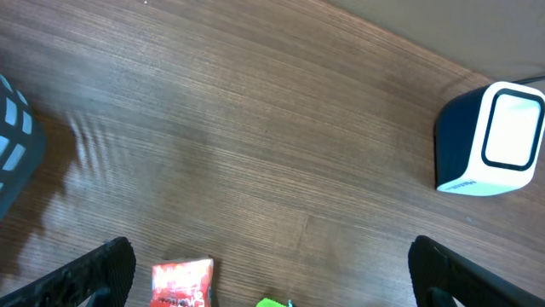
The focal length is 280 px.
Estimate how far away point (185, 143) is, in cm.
29.6
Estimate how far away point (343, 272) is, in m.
0.301
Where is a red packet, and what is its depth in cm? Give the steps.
Location: (182, 277)
Edges: (152, 282), (210, 282)
Size in pixels = 210 − 152 = 58 px
Actual size ≈ 4.8 cm
Depth = focal length × actual size / size in pixels = 280 × 4.8 / 58 = 23.2 cm
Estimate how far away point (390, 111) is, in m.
0.364
